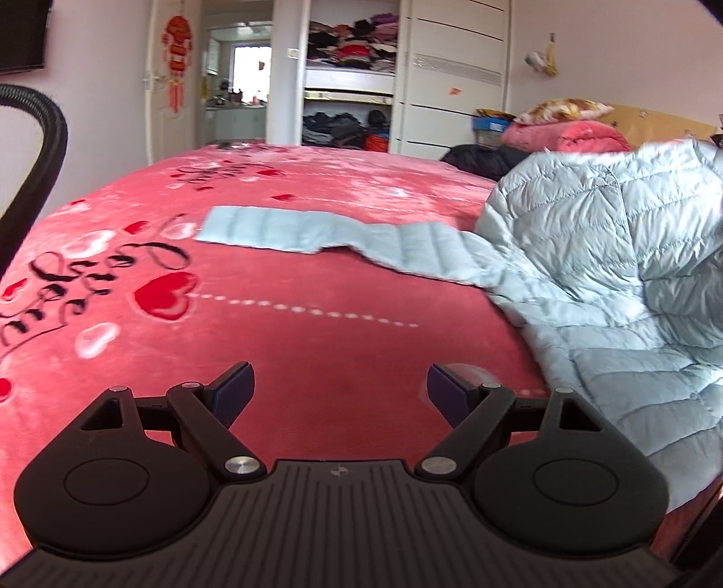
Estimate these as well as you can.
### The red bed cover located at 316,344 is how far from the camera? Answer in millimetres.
about 215 mm

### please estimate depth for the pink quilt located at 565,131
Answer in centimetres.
about 92.3 cm

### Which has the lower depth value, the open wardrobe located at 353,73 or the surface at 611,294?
the surface at 611,294

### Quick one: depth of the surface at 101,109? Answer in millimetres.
about 1488 mm

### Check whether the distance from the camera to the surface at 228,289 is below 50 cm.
yep

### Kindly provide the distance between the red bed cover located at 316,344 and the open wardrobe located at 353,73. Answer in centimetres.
about 250.1 cm

